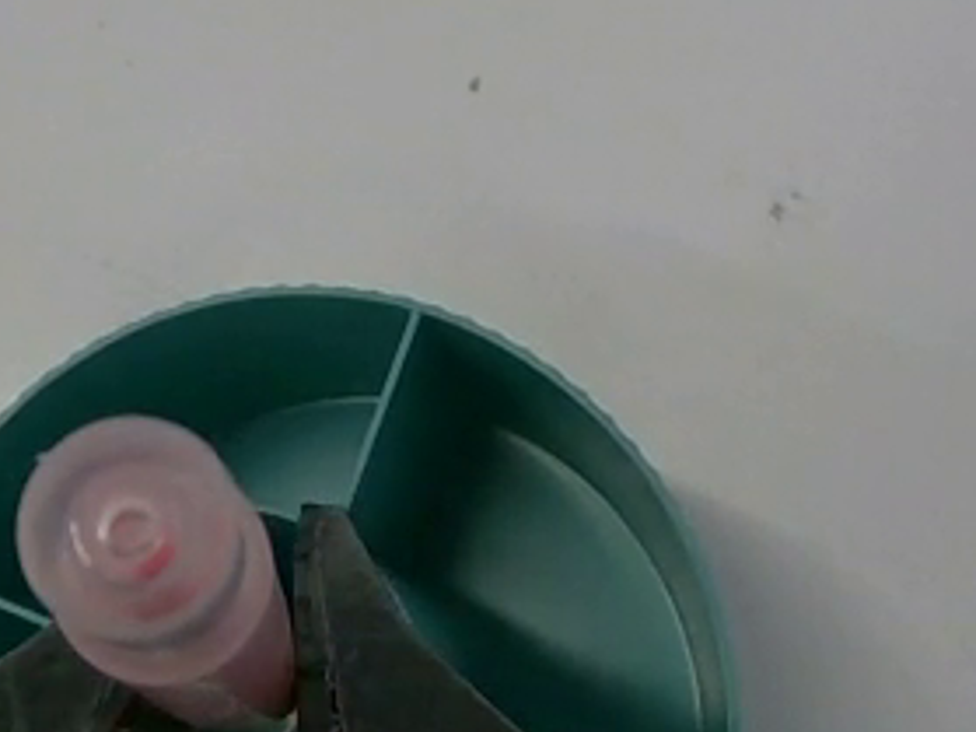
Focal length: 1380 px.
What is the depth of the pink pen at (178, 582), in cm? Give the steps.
Actual span ≈ 1.5 cm
Edges: (82, 649), (261, 526)
Apparent span = √((261 - 82)² + (649 - 526)²) = 217 px
Depth = focal length · actual span / apparent span = 1380 · 1.5 / 217 = 9.5 cm
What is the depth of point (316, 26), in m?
0.366
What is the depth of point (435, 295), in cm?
33.7
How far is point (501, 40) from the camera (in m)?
0.352
